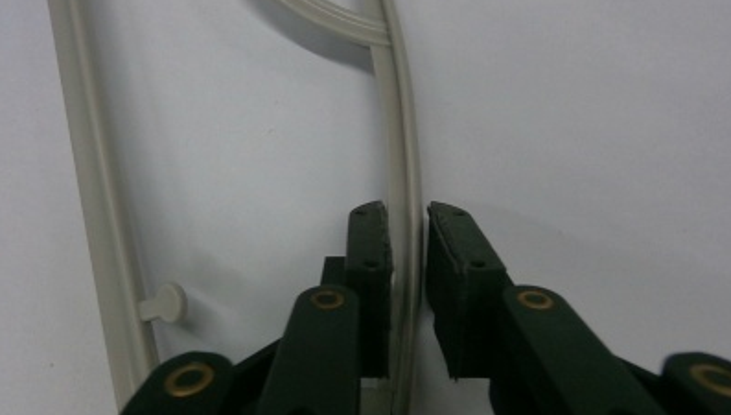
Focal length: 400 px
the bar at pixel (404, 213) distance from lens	9.2 cm
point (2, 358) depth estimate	10.5 cm
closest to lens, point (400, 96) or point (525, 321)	point (525, 321)
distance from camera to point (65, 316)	10.8 cm
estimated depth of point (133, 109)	12.3 cm
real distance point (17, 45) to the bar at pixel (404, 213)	13.8 cm
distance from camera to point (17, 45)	13.1 cm
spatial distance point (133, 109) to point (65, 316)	6.2 cm
